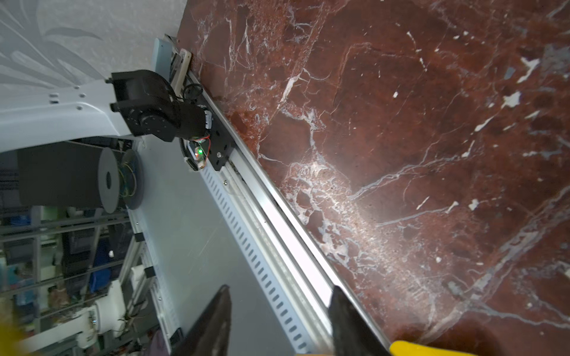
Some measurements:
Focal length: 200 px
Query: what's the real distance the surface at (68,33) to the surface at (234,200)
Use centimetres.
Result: 52.5
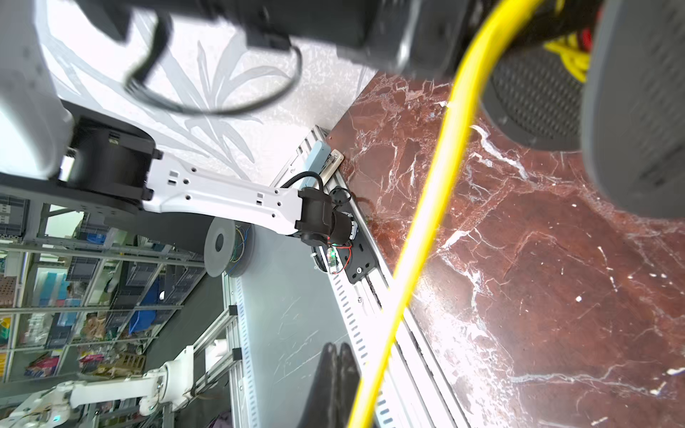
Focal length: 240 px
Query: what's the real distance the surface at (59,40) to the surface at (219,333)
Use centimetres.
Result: 73.8
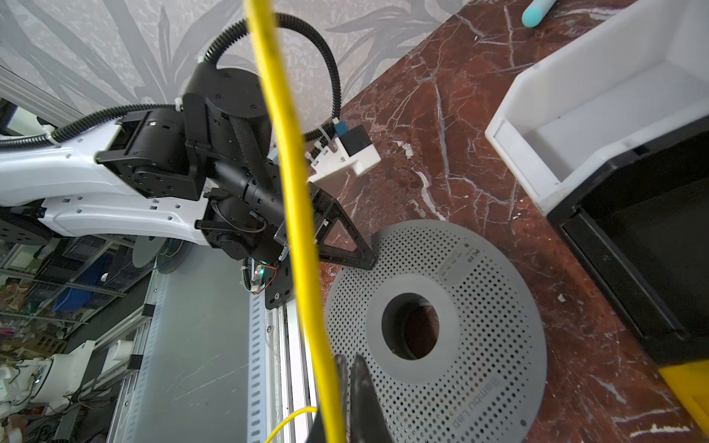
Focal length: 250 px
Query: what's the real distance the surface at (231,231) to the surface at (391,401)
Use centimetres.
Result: 27.9
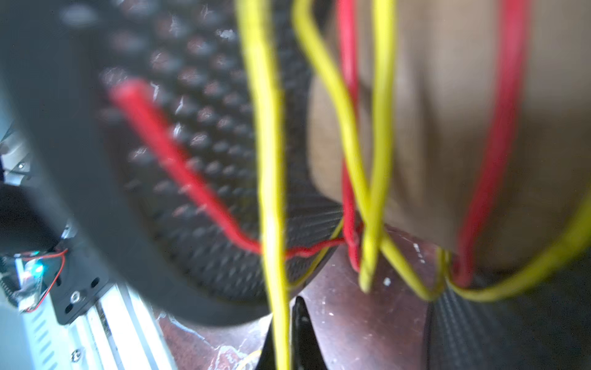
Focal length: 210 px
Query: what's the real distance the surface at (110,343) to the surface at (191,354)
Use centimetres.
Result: 8.9
